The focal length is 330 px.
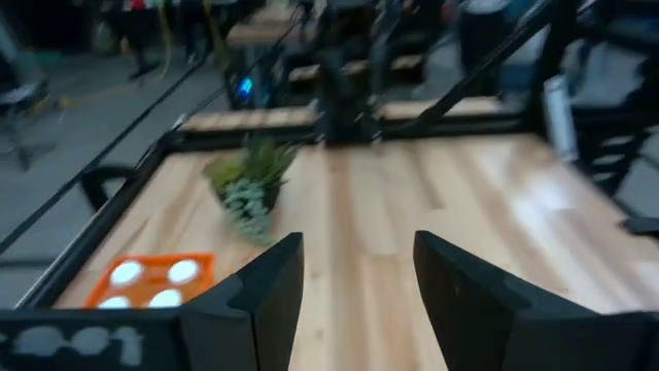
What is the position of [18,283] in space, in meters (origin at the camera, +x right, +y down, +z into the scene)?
(-1.345, 0.407, 1.415)

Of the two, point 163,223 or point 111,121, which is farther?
point 111,121

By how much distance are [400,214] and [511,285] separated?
0.419 meters

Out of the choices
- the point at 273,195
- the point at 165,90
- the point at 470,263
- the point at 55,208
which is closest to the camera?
the point at 470,263

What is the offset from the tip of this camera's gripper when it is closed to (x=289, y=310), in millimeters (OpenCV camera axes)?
(-21, 12, -25)

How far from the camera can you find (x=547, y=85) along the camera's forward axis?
1.999 feet

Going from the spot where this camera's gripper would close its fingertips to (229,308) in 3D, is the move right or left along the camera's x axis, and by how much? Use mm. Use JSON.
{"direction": "left", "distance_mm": 29}

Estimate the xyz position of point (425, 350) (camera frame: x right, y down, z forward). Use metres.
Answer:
(0.089, 0.154, 0.315)

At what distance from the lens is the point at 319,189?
541 millimetres

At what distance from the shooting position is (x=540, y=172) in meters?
0.551

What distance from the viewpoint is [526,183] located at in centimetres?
52.8

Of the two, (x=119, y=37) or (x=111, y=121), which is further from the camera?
(x=119, y=37)

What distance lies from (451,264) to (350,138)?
0.588 meters

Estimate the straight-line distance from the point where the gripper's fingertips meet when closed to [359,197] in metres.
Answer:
0.410

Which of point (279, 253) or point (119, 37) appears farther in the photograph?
point (119, 37)

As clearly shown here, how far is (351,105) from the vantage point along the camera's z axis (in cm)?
62.1

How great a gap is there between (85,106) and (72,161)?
1138mm

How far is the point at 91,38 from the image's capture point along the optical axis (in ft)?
11.542

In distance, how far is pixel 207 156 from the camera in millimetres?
646

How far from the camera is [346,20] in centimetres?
42.8

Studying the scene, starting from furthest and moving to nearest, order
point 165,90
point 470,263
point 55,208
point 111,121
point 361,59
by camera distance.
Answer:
point 165,90 > point 111,121 > point 55,208 > point 361,59 > point 470,263

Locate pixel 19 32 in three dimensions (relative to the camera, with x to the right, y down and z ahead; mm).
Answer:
(-3140, -1569, 3322)

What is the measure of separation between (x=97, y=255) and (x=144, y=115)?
2.819 m

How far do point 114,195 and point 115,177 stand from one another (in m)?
0.044

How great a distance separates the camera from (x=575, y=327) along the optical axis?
0.144 feet

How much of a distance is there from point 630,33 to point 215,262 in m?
0.915

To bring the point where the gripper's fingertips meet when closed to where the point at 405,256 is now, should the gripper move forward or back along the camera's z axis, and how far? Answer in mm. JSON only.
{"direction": "forward", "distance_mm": 306}
